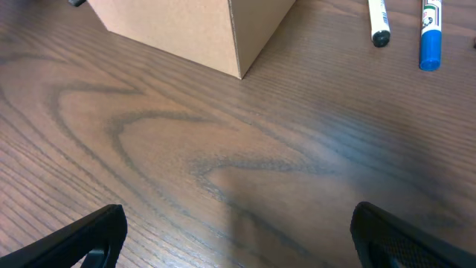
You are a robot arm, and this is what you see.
**Question:** Suppose a fan blew on the blue marker seen at (430,45) from the side that faces the centre of the picture. Which way would it get pushed, right or left?
a) left
b) right
**Answer:** b

**Question:** Would shifting the gripper to the right, as the camera sees it, shrink its sideways misalignment with the blue marker seen at (430,45)?
a) no
b) yes
**Answer:** b

**Question:** Would cropping away the right half of this picture keep the pen seen at (379,19) in view?
a) yes
b) no
**Answer:** b

